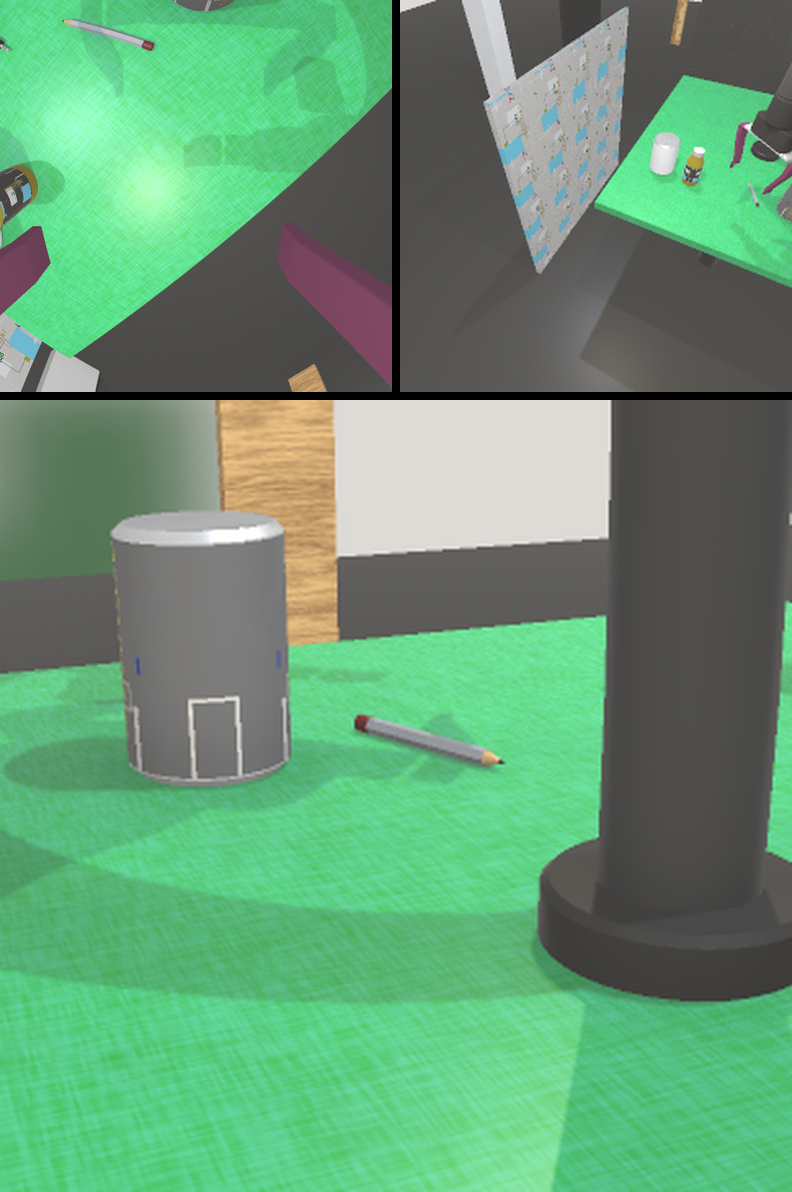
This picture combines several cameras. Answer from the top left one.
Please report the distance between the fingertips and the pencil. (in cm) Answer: 20.0 centimetres
